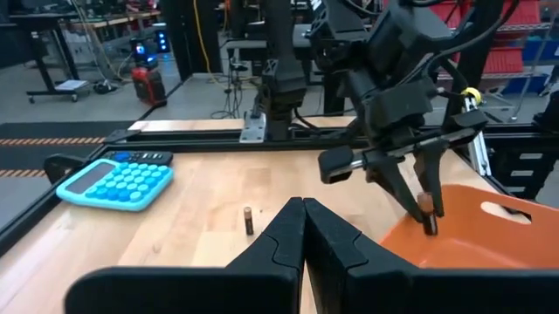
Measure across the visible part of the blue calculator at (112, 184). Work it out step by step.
Real size ≈ 16.3 cm
Endpoints: (68, 179), (161, 190)
Apparent size = √((161 − 68)² + (190 − 179)²) = 94 px
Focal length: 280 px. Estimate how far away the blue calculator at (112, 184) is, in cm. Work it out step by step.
Depth = focal length × real size ÷ apparent size = 280 × 16.3 ÷ 94 = 48.6 cm
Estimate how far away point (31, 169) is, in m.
2.16
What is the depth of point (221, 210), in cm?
43.8
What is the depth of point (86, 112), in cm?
321.6
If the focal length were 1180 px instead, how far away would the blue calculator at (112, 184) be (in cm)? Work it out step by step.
Depth = focal length × real size ÷ apparent size = 1180 × 16.3 ÷ 94 = 204.6 cm
